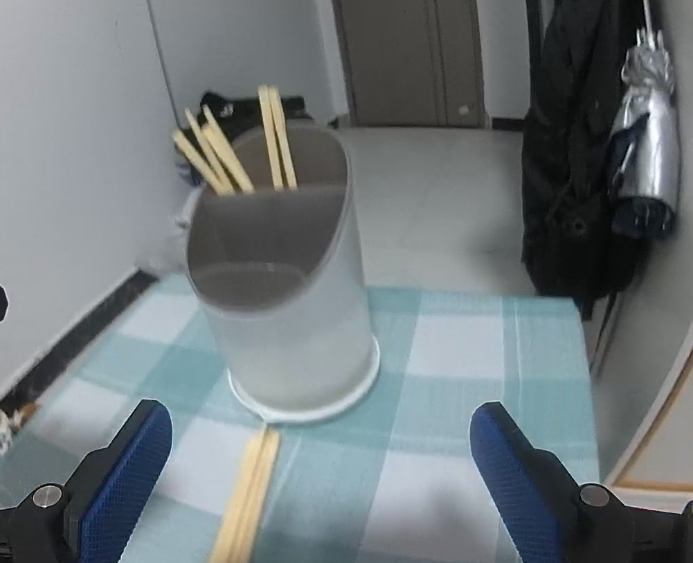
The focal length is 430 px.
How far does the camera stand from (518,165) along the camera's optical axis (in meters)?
1.807

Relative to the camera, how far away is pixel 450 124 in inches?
96.29

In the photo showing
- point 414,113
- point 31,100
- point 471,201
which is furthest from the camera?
point 414,113

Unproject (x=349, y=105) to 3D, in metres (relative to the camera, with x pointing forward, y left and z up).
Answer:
(2.587, -0.031, 1.131)

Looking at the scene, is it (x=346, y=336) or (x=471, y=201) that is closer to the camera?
(x=346, y=336)

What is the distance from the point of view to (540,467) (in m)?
0.077

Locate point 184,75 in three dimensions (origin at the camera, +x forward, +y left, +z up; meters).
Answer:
(1.334, 0.575, 0.750)

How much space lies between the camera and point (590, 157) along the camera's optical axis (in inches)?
16.68

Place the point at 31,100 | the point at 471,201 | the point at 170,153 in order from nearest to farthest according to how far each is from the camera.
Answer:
the point at 31,100 → the point at 170,153 → the point at 471,201

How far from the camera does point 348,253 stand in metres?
0.245

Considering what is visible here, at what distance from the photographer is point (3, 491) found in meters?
0.228

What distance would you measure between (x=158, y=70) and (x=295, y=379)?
136.9cm

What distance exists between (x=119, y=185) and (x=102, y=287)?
0.316m

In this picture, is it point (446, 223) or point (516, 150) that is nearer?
point (446, 223)

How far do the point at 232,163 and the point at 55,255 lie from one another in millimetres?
987

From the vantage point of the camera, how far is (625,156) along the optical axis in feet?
1.153

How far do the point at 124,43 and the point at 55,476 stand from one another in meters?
1.288

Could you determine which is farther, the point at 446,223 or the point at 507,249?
the point at 446,223

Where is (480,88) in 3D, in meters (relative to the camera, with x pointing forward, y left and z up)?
(2.239, -0.793, 1.130)

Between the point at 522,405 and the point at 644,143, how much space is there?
0.293 meters

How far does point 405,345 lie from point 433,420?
0.079 m

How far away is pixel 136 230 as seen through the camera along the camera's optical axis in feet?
4.078

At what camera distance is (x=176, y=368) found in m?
0.348
